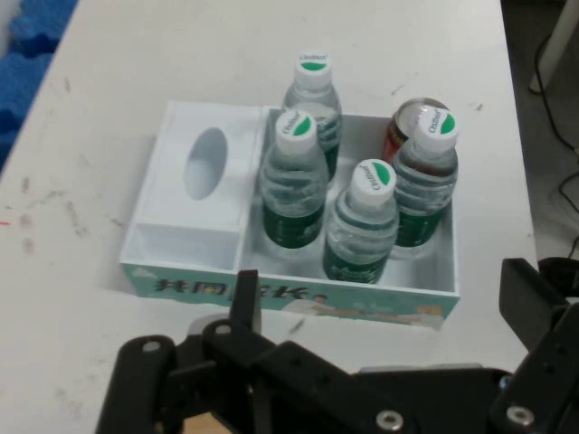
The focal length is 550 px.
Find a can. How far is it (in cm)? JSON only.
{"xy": [403, 122], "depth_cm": 51.8}
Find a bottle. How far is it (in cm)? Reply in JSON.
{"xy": [363, 223], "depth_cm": 42.1}
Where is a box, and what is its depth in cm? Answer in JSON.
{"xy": [195, 230], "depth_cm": 50.2}
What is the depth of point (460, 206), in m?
0.60
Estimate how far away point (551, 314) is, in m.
0.15
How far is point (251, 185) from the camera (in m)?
0.52
